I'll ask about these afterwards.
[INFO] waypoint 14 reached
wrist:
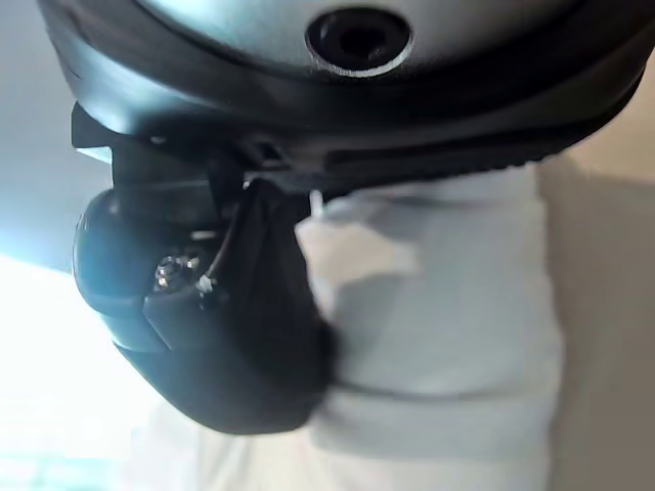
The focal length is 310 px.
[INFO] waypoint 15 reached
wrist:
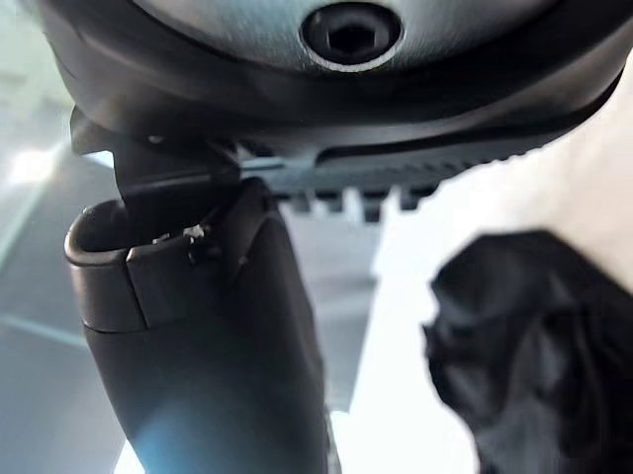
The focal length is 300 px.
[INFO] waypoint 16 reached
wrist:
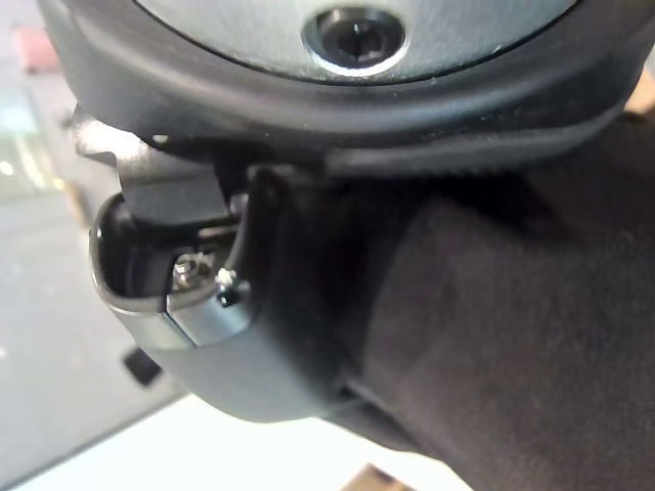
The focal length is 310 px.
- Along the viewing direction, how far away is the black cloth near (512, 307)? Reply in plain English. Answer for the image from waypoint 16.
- The camera depth at the black cloth near (512, 307) is 7.0 centimetres.
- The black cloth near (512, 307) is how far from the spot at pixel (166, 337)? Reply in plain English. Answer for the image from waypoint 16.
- Measured in 3D, the distance from the spot at pixel (166, 337) to the black cloth near (512, 307) is 7.7 centimetres.
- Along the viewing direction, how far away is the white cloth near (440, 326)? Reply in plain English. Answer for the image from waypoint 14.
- The camera sees the white cloth near (440, 326) at a depth of 8.8 centimetres.
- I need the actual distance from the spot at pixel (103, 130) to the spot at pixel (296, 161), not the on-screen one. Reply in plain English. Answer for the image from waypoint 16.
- Between the spot at pixel (103, 130) and the spot at pixel (296, 161), the distance is 3.9 centimetres.
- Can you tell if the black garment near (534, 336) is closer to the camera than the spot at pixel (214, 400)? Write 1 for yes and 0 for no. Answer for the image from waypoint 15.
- 0
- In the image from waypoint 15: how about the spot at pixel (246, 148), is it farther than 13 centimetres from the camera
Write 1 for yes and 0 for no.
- 0
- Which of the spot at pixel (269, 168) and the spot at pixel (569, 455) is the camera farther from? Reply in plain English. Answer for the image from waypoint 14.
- Comparing the spot at pixel (269, 168) with the spot at pixel (569, 455), the object at greater depth is the spot at pixel (569, 455).
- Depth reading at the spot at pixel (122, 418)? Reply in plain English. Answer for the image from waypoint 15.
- The camera is separated from the spot at pixel (122, 418) by 6.6 centimetres.
